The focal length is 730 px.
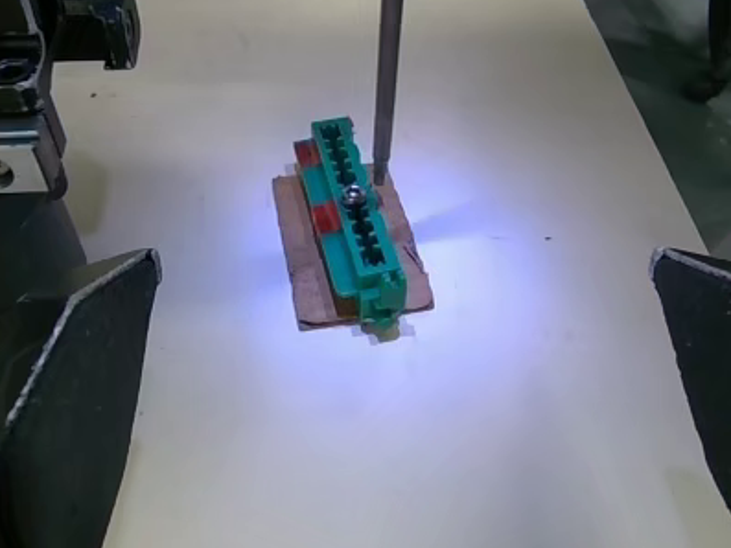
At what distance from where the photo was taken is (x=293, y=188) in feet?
0.56

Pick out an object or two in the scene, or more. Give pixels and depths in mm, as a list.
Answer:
- small green block [356,228]: 149 mm

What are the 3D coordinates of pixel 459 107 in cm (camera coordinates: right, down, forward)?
(2.5, -4.4, 19.1)

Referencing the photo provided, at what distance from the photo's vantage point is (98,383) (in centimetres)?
8.1

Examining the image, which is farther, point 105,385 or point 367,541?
point 367,541

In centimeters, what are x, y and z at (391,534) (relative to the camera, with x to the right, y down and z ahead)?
(0.4, 4.4, 12.6)

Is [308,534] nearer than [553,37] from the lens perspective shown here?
Yes

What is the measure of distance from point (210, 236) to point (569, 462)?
0.291 ft

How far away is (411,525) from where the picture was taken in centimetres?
12.7

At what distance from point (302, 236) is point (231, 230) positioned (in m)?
0.02

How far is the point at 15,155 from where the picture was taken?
85 mm

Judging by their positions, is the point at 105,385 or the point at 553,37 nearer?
the point at 105,385

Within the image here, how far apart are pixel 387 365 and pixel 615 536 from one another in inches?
1.98

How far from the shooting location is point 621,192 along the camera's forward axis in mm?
175

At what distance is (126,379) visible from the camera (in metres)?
0.09

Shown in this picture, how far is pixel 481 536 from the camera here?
0.13 m

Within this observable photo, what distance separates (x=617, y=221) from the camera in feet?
0.55

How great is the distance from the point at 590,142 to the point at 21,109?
14.1 centimetres
